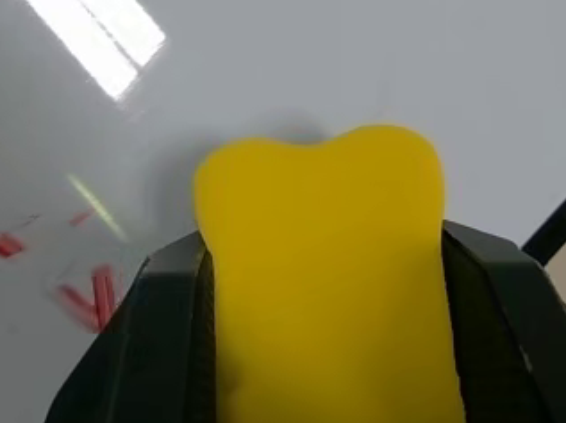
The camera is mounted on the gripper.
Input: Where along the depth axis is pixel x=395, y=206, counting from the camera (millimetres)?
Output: 94
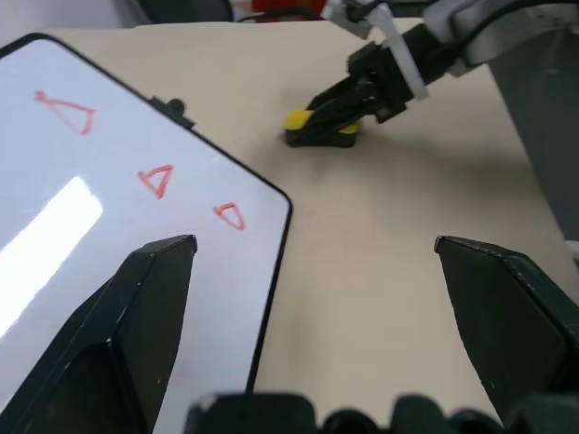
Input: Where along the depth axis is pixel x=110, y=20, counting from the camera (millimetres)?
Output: 845
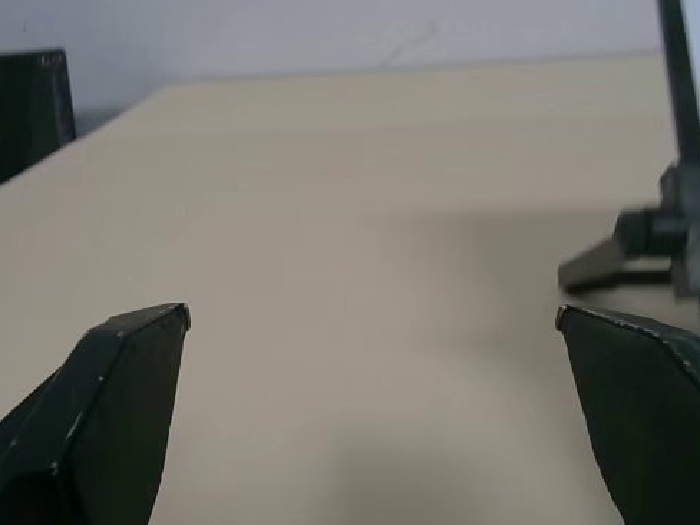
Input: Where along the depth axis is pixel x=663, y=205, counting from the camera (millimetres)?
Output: 177
